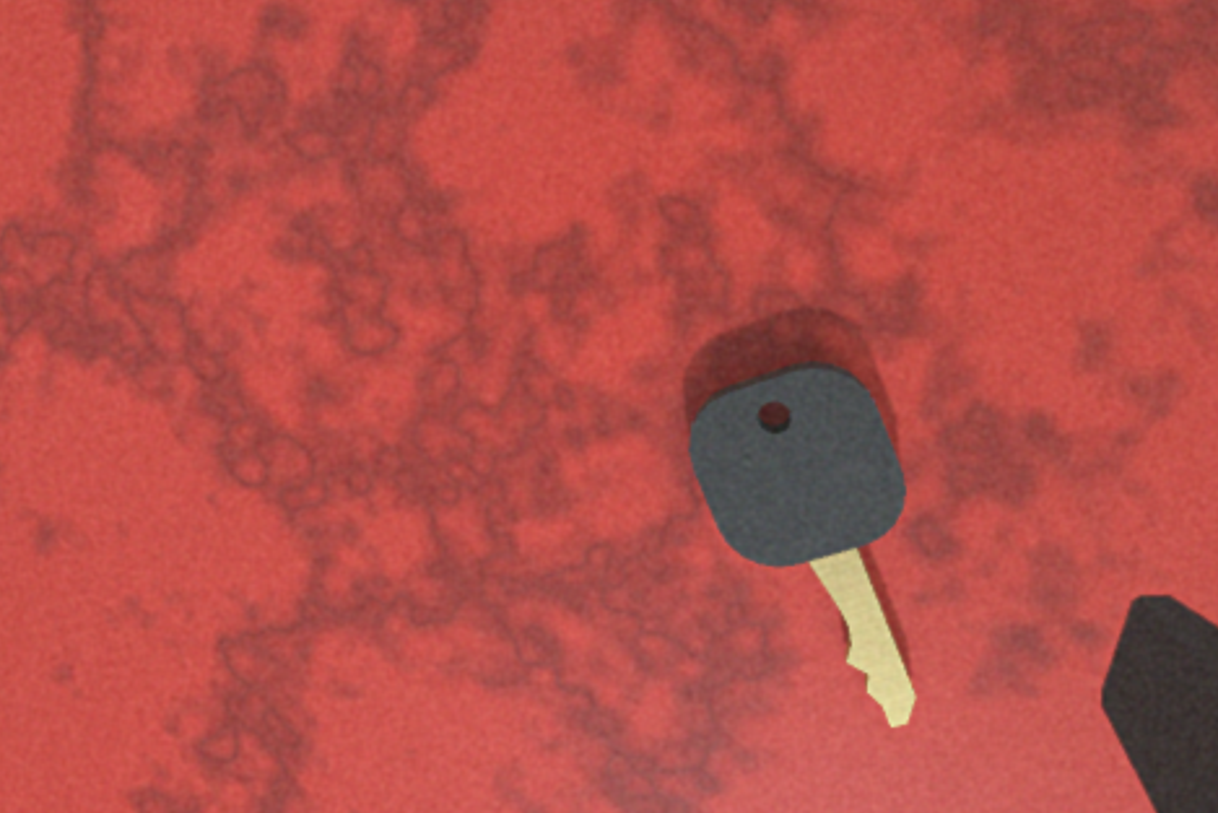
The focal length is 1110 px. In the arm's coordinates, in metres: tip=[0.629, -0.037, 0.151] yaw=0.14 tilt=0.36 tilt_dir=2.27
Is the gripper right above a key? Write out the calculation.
Key: pixel (811, 497)
Spot straight below the gripper: (583, 441)
Gap right in the image ≈ 0.028 m
Gap up in the image ≈ -0.004 m
Image right, in the arm's axes = (cos(yaw), sin(yaw)) = (cos(0.14), sin(0.14)) = (0.990, 0.140)
Image up, in the arm's axes = (-sin(yaw), cos(yaw)) = (-0.140, 0.990)
Move = gap right × image right + gap up × image up = 0.028 × (0.990, 0.140) + (-0.004) × (-0.140, 0.990) = (0.028, 0.000) m
Goal = tip + move = (0.629, -0.037) + (0.028, 0.000) = (0.657, -0.037) m
Length of the move = √(0.028² + 0.000²) = 0.028 m
Lined up (within 0.02 m)? 0.028 ≥ 0.02, so no
